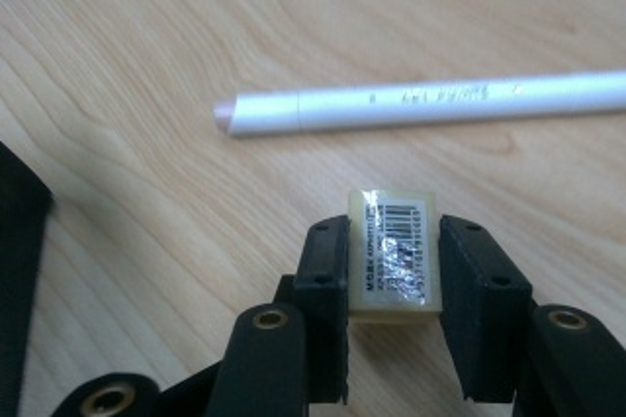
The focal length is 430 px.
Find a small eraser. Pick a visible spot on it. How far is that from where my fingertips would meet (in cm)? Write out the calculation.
Where the fingertips would meet: at (385, 259), depth ≈ 11.2 cm
Small eraser: at (392, 253), depth ≈ 9.8 cm
Forward = object depth − fingertip depth = 9.8 − 11.2 = -1.4 cm
Right of the fingertips ≈ 0.1 cm
Down from the fingertips ≈ -0.2 cm
Straight-line distance = √(forward² + right² + down²) = √((-1.4)² + 0.1² + (-0.2)²) = 1.4 cm
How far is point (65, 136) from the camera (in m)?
0.149
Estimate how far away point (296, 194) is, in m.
0.136
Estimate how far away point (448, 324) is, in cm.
9.0
